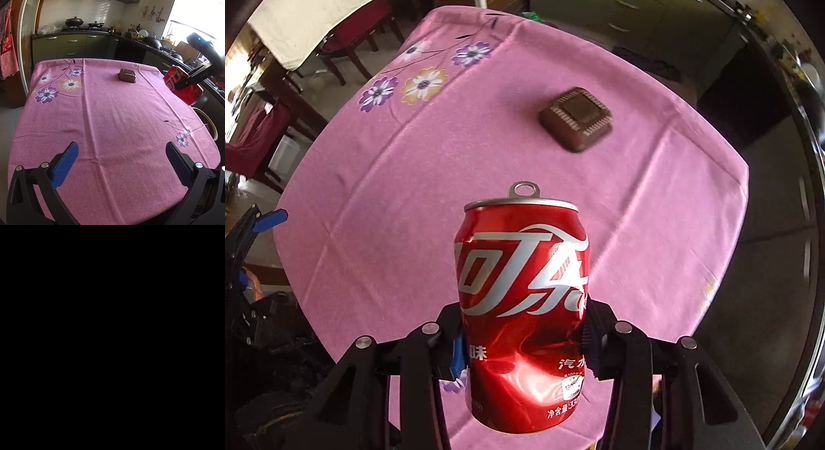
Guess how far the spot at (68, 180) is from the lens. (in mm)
about 135 mm

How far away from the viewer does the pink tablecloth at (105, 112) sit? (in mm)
about 255 mm

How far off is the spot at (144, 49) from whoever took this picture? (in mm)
about 1015 mm

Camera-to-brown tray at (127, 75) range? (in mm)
about 376 mm

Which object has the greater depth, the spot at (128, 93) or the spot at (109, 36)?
the spot at (109, 36)

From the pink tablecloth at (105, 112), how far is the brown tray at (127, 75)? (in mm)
about 196 mm

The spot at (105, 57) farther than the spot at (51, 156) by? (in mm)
about 1607 mm

